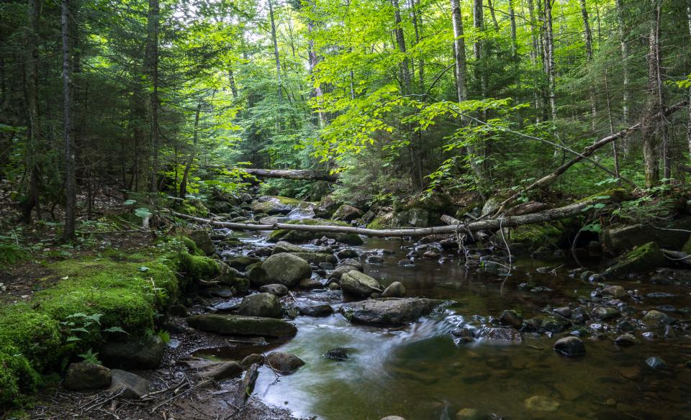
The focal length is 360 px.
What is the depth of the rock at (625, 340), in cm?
518.4
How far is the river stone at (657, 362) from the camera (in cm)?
457.8
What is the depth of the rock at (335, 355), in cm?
526.6
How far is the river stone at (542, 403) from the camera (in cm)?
397.9
